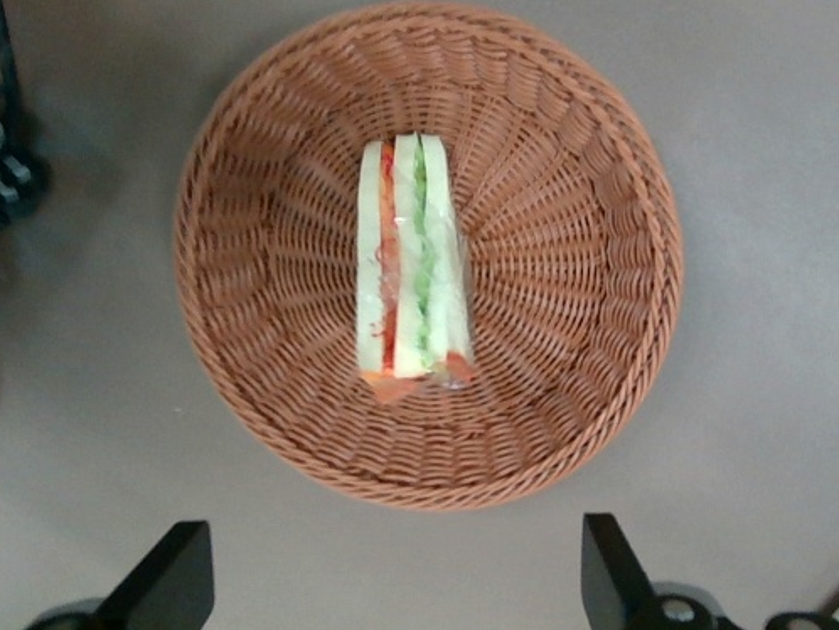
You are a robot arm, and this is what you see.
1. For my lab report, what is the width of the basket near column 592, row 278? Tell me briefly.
29.0cm wide.
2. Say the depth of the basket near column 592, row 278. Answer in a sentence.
I'd say 40.3cm.
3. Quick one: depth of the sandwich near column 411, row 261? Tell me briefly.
Around 32.8cm.
